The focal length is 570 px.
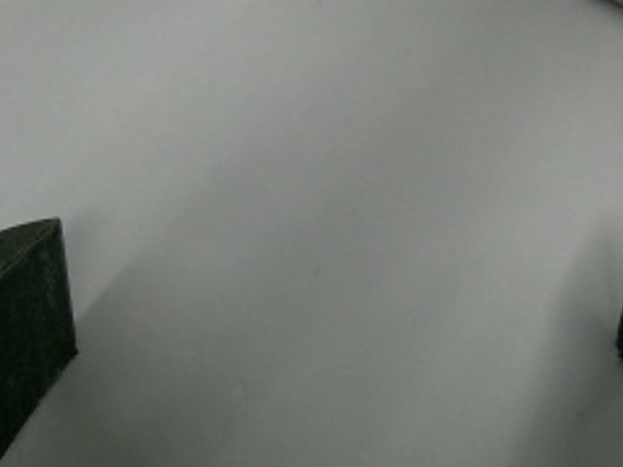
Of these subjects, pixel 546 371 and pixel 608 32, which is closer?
pixel 546 371

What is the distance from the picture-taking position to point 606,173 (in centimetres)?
11.1

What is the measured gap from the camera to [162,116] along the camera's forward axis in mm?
115

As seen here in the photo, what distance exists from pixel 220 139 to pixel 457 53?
5.5 centimetres

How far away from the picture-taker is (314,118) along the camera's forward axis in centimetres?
11.5

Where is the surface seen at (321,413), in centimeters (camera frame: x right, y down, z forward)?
(0.2, 2.9, 9.4)

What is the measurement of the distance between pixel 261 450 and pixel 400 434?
22 mm

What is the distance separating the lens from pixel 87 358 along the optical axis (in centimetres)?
9.6

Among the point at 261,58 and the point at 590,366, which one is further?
the point at 261,58

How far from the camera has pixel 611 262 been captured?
4.11 inches

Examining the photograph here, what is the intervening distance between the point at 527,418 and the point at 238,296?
5.2 cm

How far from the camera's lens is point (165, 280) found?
0.10 metres

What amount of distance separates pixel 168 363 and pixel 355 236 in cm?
4.0

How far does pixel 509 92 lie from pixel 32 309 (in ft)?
0.32

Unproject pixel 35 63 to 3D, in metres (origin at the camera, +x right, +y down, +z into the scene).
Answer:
(-0.060, -0.037, 0.119)

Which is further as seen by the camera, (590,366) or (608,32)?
(608,32)

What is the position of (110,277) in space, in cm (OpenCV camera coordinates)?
(-3.6, 0.8, 10.2)

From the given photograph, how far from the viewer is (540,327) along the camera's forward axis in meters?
0.10

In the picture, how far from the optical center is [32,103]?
0.379 feet

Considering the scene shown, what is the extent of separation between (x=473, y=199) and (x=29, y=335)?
7.9 centimetres

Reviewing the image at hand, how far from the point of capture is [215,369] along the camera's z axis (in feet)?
0.32
